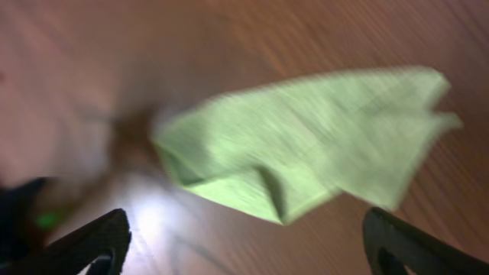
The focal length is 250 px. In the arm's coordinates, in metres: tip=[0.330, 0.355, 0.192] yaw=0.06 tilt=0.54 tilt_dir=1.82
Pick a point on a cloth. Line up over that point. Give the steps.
Cloth: pixel (306, 145)
Spot straight below the gripper: (262, 182)
Offset right in the picture ≈ 0.051 m
Offset up in the picture ≈ 0.044 m
Picture right, in the arm's axes = (cos(yaw), sin(yaw)) = (cos(0.06), sin(0.06)) = (0.998, 0.060)
Picture up, in the arm's axes = (-sin(yaw), cos(yaw)) = (-0.060, 0.998)
Move = offset right × picture right + offset up × picture up = 0.051 × (0.998, 0.060) + 0.044 × (-0.060, 0.998) = (0.048, 0.047) m
Goal = tip + move = (0.330, 0.355) + (0.048, 0.047) = (0.378, 0.402) m
Distance to move = √(0.048² + 0.047²) = 0.067 m
Lined up to begin with (within 0.02 m)? 0.067 ≥ 0.02, so no
